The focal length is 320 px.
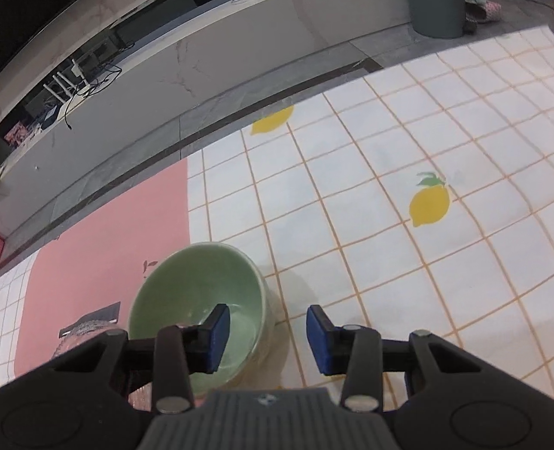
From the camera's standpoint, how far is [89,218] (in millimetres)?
377

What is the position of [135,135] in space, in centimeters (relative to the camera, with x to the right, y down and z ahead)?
(-61.6, -39.8, 128.4)

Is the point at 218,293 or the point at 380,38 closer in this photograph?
the point at 218,293

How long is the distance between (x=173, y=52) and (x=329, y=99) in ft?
3.329

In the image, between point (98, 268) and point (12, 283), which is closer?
point (98, 268)

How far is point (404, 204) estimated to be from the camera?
22.9 centimetres

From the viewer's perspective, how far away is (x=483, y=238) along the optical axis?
19.2 centimetres

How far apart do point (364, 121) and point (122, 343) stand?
0.925 ft

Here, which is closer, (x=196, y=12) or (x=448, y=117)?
(x=448, y=117)

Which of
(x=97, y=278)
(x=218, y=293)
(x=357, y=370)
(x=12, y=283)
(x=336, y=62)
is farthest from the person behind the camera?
(x=336, y=62)

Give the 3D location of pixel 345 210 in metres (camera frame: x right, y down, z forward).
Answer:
(0.053, -0.011, 0.244)

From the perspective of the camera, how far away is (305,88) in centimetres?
107.9

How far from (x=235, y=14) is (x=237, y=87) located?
12.61 inches

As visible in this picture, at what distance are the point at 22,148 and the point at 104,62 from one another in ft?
1.994

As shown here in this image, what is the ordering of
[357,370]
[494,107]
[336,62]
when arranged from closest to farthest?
[357,370]
[494,107]
[336,62]

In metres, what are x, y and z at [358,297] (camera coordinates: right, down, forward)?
(0.054, 0.047, 0.204)

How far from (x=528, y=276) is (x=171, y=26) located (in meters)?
1.537

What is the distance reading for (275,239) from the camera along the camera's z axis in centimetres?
25.2

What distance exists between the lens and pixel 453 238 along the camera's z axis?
20.0cm

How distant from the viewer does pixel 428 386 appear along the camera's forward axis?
59 millimetres

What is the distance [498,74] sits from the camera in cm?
26.7

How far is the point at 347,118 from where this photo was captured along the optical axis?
0.301 meters

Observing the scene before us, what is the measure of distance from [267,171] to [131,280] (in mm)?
166
